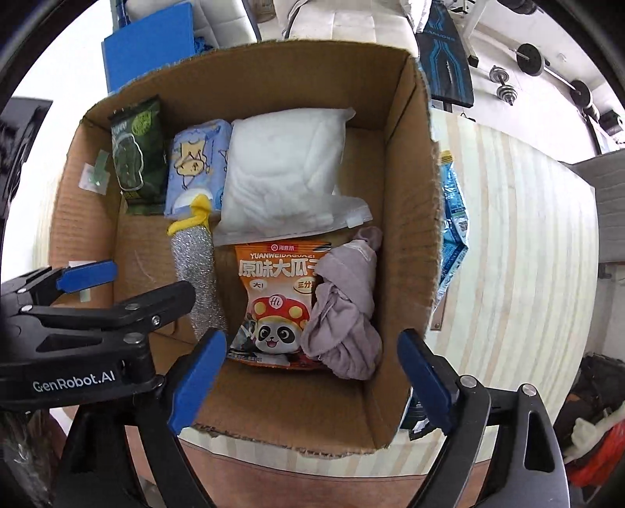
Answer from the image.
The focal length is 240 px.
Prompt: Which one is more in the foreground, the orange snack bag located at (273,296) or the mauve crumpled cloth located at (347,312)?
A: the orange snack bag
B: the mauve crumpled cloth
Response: B

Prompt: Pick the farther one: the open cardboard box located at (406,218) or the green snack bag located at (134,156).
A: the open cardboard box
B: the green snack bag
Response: B

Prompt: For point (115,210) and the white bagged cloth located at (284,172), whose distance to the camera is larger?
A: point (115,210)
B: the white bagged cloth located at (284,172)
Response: A

